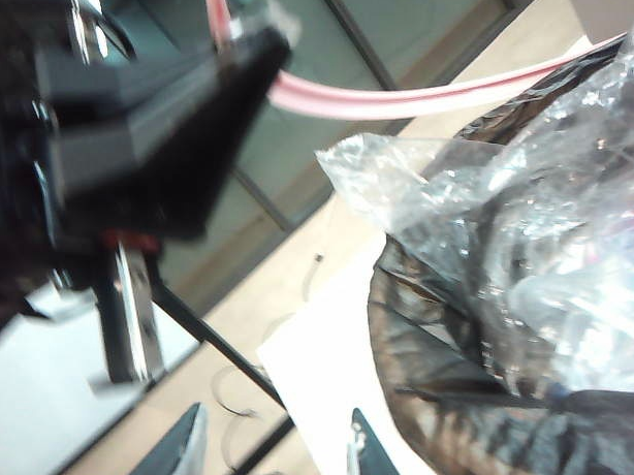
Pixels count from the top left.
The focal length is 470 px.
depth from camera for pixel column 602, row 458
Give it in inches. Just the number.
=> 4.9
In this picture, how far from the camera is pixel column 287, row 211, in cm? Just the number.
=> 291.6
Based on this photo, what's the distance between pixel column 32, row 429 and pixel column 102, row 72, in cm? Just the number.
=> 115.1
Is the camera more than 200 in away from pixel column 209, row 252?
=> No.
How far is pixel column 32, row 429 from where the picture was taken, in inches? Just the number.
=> 41.1
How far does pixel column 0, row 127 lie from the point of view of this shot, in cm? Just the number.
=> 16.4
